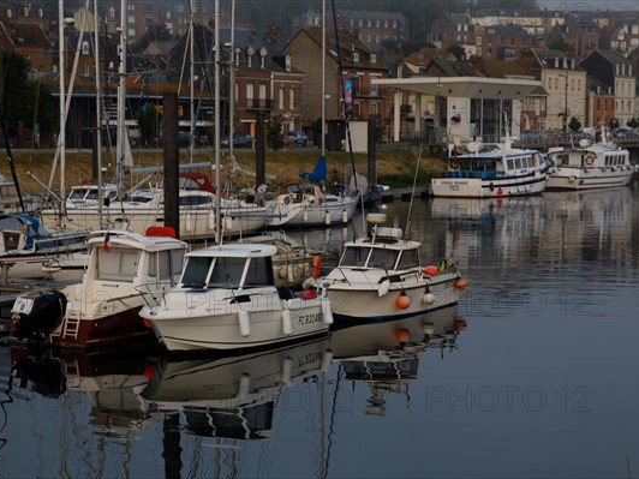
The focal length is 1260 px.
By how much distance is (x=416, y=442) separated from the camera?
74.0 ft

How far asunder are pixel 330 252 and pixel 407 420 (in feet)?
84.6

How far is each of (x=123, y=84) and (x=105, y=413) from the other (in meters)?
19.1

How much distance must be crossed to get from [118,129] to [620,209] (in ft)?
139

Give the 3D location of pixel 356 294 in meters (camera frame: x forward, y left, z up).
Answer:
(32.30, -0.94, -1.42)

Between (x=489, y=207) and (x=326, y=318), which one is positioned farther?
(x=489, y=207)

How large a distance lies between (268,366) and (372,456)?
6.65 metres

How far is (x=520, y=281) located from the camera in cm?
4218

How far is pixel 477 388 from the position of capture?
2651 centimetres

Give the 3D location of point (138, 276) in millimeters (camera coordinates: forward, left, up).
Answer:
(29715, 4287, -883)

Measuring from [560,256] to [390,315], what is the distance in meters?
18.3

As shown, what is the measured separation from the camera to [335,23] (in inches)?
2090

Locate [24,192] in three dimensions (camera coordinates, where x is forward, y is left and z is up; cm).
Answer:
(5643, 1330, 211)

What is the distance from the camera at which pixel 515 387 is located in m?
26.7

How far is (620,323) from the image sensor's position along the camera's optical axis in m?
34.2

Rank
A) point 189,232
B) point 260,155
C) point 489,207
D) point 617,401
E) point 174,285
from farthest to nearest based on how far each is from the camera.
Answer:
point 489,207 → point 260,155 → point 189,232 → point 174,285 → point 617,401

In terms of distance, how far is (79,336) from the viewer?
28.4 metres

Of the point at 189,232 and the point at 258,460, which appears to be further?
the point at 189,232

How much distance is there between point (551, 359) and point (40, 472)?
44.7 feet

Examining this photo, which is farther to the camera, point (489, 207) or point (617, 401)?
point (489, 207)

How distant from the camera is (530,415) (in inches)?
963

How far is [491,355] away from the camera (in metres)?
29.8

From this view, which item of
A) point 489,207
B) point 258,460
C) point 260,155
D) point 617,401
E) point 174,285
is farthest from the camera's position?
point 489,207
